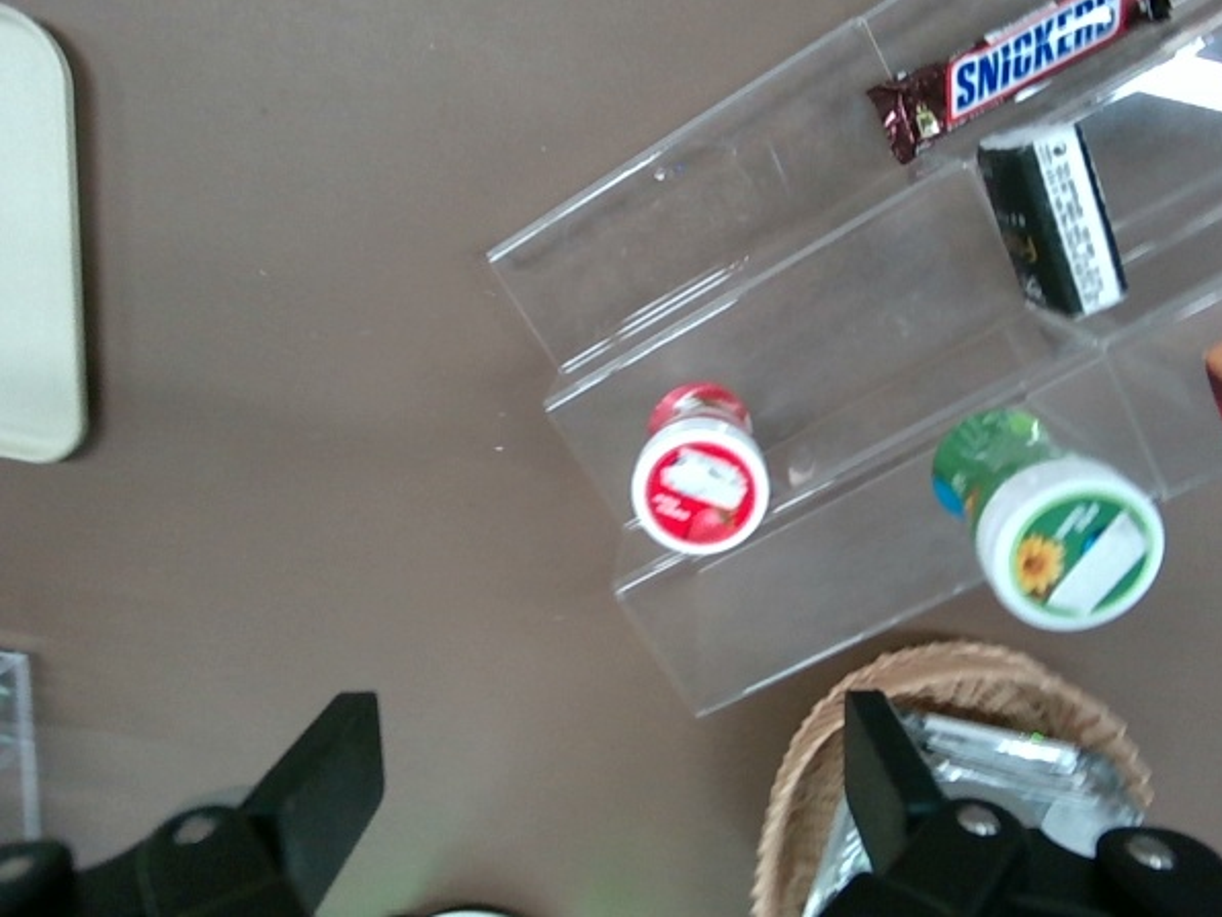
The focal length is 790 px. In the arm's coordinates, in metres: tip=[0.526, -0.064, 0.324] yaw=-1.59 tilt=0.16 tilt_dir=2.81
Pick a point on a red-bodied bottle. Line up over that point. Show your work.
Red-bodied bottle: pixel (700, 493)
Where the gripper would land: (662, 444)
Error right in the picture ~ 0.015 m
Error up in the picture ~ -0.021 m
Picture right, in the arm's axes = (cos(yaw), sin(yaw)) = (cos(-1.59), sin(-1.59)) = (-0.019, -1.000)
Picture up, in the arm's axes = (-sin(yaw), cos(yaw)) = (1.000, -0.019)
Move = error right * picture right + error up * picture up = 0.015 * (-0.019, -1.000) + (-0.021) * (1.000, -0.019) = (-0.021, -0.015) m
New position = tip + move = (0.526, -0.064) + (-0.021, -0.015) = (0.505, -0.079) m
Length of the move = sqrt((-0.021)**2 + (-0.015)**2) = 0.026 m
Lined up to begin with (within 0.02 m)? 0.026 >= 0.02, so no
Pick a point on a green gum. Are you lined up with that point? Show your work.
Green gum: pixel (1067, 542)
Where the gripper would land: (662, 444)
Error right in the picture ~ 0.133 m
Error up in the picture ~ -0.015 m
Picture right, in the arm's axes = (cos(yaw), sin(yaw)) = (cos(-1.59), sin(-1.59)) = (-0.019, -1.000)
Picture up, in the arm's axes = (-sin(yaw), cos(yaw)) = (1.000, -0.019)
Move = error right * picture right + error up * picture up = 0.133 * (-0.019, -1.000) + (-0.015) * (1.000, -0.019) = (-0.018, -0.133) m
New position = tip + move = (0.526, -0.064) + (-0.018, -0.133) = (0.508, -0.197) m
Length of the move = sqrt((-0.018)**2 + (-0.133)**2) = 0.134 m
Lined up (within 0.02 m)? 0.134 >= 0.02, so no
